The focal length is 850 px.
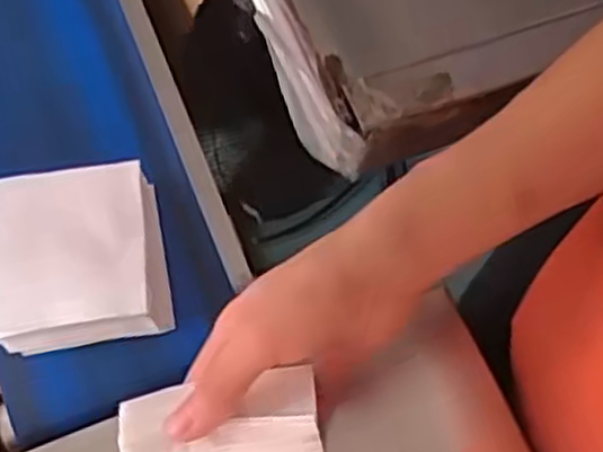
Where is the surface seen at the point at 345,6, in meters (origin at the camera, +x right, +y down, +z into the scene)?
(0.054, -0.273, 1.079)

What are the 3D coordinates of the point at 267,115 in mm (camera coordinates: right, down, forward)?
(-47, -150, 1178)

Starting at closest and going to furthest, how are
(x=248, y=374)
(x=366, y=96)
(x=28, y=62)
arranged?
1. (x=248, y=374)
2. (x=366, y=96)
3. (x=28, y=62)

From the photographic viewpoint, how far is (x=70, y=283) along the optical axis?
482mm

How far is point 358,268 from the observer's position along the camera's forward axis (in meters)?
0.394

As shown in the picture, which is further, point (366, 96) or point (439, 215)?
point (366, 96)

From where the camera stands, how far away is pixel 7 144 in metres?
1.013

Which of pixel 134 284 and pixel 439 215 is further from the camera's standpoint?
pixel 134 284

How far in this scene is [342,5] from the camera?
1077mm

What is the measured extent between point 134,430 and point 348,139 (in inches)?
7.65

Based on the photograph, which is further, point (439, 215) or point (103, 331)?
point (103, 331)

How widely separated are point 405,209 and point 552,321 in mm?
112

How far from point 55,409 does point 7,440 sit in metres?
0.031

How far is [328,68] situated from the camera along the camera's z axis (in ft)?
1.652

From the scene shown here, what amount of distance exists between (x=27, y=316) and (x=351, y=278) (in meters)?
0.194

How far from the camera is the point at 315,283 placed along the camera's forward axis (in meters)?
0.390

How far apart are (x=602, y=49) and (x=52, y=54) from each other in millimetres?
718

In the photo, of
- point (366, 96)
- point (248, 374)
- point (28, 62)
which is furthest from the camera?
point (28, 62)

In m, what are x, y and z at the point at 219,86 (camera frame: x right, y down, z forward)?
(-0.108, -0.183, 1.131)

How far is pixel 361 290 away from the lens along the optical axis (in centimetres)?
39.7

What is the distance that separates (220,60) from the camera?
3.694ft

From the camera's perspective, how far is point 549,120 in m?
0.411
